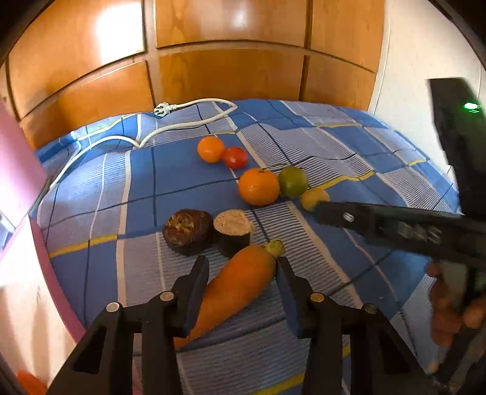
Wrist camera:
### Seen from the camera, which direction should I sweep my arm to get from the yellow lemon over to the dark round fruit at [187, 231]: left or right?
left

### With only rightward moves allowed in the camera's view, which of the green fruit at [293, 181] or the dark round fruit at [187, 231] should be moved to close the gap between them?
the dark round fruit

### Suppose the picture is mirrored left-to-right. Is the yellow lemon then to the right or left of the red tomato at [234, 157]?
left

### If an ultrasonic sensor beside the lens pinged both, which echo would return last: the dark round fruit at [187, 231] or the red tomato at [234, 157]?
the red tomato

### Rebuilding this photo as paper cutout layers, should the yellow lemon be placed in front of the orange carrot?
no

